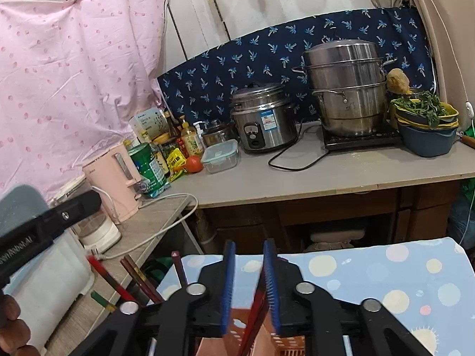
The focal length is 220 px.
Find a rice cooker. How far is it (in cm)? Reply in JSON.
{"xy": [262, 114], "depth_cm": 78.9}
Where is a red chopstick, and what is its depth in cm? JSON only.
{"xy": [102, 273], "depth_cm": 17.1}
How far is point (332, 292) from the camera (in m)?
0.33
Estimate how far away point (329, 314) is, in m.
0.06
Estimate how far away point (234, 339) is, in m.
0.25
